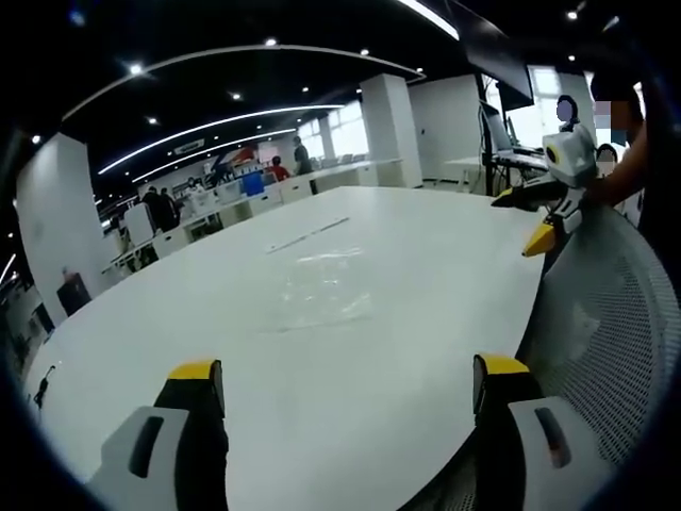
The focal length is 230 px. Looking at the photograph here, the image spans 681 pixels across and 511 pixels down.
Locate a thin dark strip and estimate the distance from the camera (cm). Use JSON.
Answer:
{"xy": [309, 232], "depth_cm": 68.0}

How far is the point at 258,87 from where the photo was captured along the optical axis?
10.515 feet

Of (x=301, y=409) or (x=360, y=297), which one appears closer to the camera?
(x=301, y=409)

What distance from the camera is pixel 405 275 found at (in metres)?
0.38

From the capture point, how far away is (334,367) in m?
0.23

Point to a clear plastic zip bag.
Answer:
(317, 290)

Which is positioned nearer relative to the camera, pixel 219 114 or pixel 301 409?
pixel 301 409

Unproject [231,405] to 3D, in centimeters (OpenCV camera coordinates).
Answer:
(-13.4, 17.3, 19.3)

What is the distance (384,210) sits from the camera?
2.471 ft

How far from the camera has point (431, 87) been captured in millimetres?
3723

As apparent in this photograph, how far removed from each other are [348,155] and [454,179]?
2387mm

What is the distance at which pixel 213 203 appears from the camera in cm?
188.1

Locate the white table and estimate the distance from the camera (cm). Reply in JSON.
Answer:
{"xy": [426, 277], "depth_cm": 36.0}

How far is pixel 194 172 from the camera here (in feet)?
14.76

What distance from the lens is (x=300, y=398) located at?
0.20 metres

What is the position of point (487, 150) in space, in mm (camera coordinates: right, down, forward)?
(643, -479, 792)

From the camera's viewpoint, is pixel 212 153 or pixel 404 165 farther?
pixel 212 153

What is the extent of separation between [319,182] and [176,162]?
3956 mm

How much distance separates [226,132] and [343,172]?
374.2 cm

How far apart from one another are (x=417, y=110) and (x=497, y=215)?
16.604 ft
